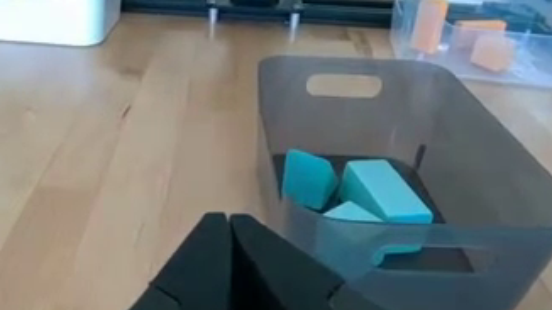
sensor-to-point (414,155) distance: 18.0 in
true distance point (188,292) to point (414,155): 15.9 in
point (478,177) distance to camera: 14.6 in
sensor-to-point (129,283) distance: 12.3 in
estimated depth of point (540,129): 21.6 in
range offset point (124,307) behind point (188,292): 8.9 in
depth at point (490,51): 24.6 in
